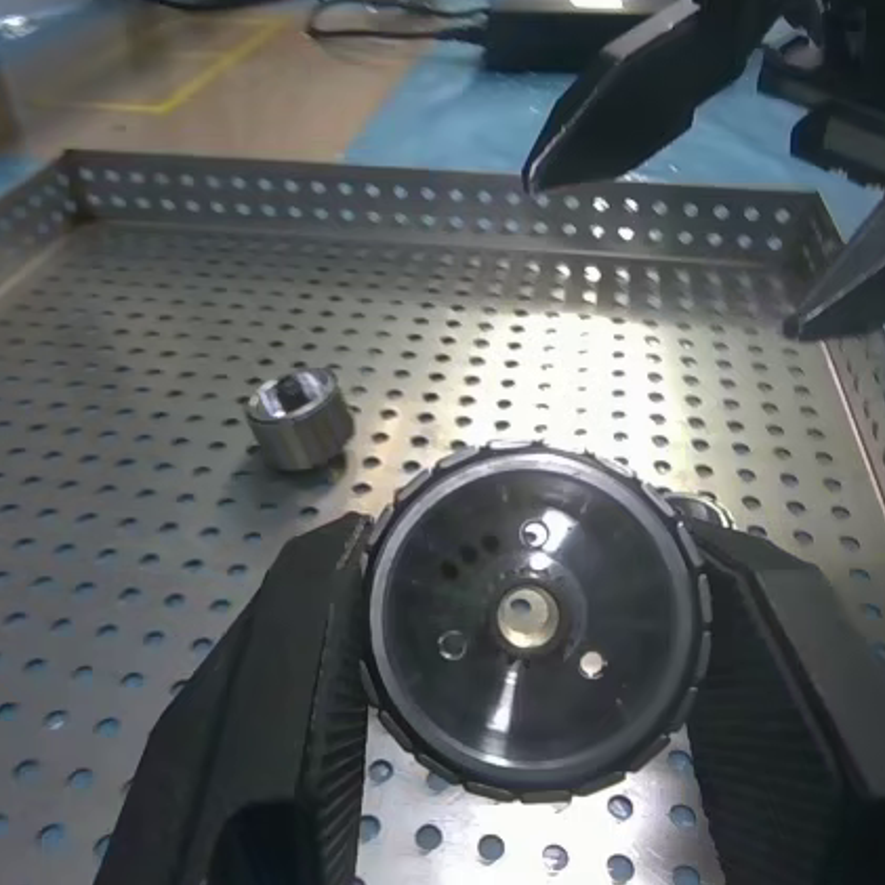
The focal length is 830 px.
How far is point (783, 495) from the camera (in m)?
0.274
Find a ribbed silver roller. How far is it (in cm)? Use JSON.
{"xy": [299, 417], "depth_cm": 27.3}
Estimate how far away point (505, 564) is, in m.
0.095
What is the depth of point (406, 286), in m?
0.388
